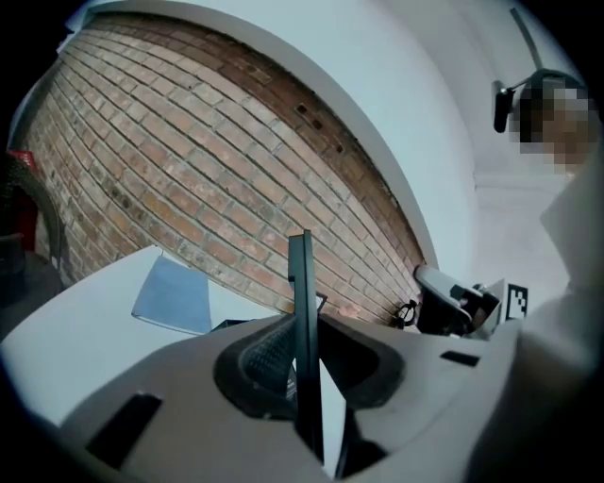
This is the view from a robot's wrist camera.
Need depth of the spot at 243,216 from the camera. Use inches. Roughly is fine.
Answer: 16 in
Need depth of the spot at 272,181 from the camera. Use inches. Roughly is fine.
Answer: 16 in
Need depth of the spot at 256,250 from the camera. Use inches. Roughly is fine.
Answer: 17 in
